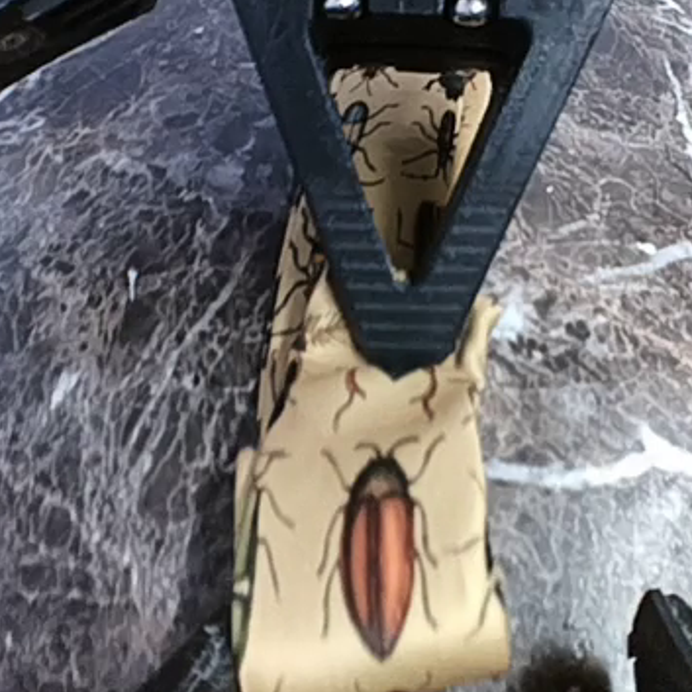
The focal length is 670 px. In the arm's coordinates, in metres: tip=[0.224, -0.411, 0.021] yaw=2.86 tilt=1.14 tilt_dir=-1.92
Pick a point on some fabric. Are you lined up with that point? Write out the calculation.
Fabric: at (367, 587)
Going straight down, the gripper lands at: (452, 637)
Error right in the picture ≈ -0.014 m
Error up in the picture ≈ 0.004 m
Picture right, in the arm's axes = (cos(yaw), sin(yaw)) = (cos(2.86), sin(2.86)) = (-0.961, 0.278)
Picture up, in the arm's axes = (-sin(yaw), cos(yaw)) = (-0.278, -0.961)
Move = error right × picture right + error up × picture up = -0.014 × (-0.961, 0.278) + 0.004 × (-0.278, -0.961) = (0.012, -0.008) m
Goal = tip + move = (0.224, -0.411) + (0.012, -0.008) = (0.236, -0.419) m
Length of the move = √(0.012² + (-0.008)²) = 0.014 m
Lined up (within 0.02 m)? 0.014 < 0.02, so yes
